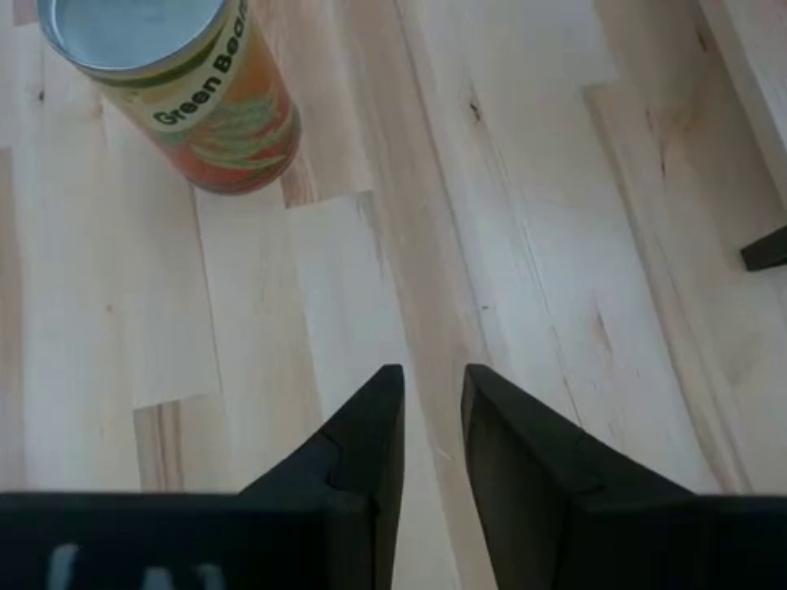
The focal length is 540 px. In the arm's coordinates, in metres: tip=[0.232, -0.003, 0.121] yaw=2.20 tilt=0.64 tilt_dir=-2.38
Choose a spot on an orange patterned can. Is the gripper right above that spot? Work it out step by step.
Orange patterned can: at (172, 56)
Going straight down, the gripper lands at: (440, 423)
Offset right in the picture ≈ -0.082 m
Offset up in the picture ≈ 0.110 m
Picture right, in the arm's axes = (cos(yaw), sin(yaw)) = (cos(2.20), sin(2.20)) = (-0.589, 0.808)
Picture up, in the arm's axes = (-sin(yaw), cos(yaw)) = (-0.808, -0.589)
Move = offset right · picture right + offset up · picture up = -0.082 · (-0.589, 0.808) + 0.110 · (-0.808, -0.589) = (-0.041, -0.131) m
New position = tip + move = (0.232, -0.003) + (-0.041, -0.131) = (0.191, -0.134) m
Length of the move = √((-0.041)² + (-0.131)²) = 0.137 m
Lined up (within 0.02 m)? 0.137 ≥ 0.02, so no
